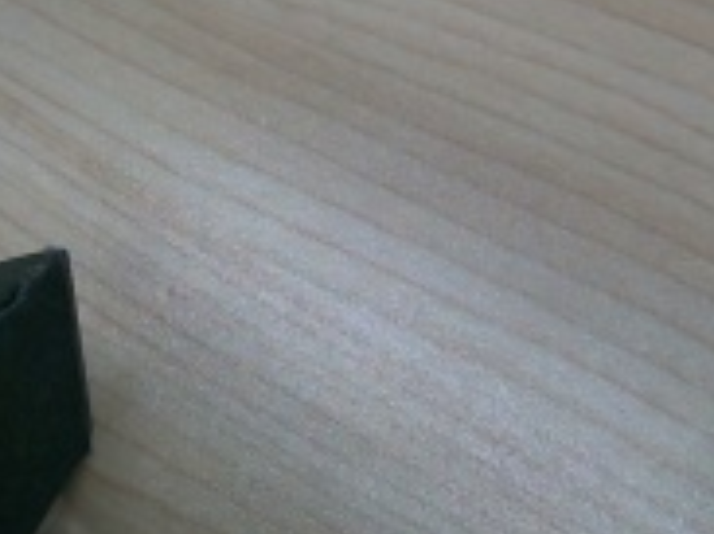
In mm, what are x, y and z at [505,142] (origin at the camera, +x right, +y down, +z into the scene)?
(20, -16, 110)

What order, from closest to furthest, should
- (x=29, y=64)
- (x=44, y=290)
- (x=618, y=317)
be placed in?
(x=44, y=290) < (x=618, y=317) < (x=29, y=64)

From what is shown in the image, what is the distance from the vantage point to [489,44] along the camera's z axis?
117 mm

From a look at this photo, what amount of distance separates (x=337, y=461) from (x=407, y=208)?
32 millimetres

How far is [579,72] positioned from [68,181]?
70mm

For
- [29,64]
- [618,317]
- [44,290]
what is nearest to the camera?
[44,290]

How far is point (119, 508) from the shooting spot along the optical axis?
0.095m

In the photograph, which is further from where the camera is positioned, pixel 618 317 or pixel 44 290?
pixel 618 317

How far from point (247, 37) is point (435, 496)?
0.224 ft

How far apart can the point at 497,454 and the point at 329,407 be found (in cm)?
1.9

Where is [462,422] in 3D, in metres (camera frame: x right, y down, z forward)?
(0.012, 0.017, 0.095)

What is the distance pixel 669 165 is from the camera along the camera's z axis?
107 millimetres

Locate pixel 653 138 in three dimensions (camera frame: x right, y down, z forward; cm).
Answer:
(3.9, -1.7, 10.9)

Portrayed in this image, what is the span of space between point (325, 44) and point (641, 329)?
0.058 meters

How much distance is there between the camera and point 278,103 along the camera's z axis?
11.5cm

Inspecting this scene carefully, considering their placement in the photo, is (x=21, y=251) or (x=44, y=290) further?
(x=21, y=251)

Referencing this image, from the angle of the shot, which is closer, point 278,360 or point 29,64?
point 278,360

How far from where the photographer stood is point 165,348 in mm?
102

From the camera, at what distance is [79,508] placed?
0.095 meters

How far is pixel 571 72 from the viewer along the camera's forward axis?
0.114m

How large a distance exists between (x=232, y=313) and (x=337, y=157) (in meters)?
0.025

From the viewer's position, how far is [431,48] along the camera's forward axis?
0.384 ft

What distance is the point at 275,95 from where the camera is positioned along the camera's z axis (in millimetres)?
116
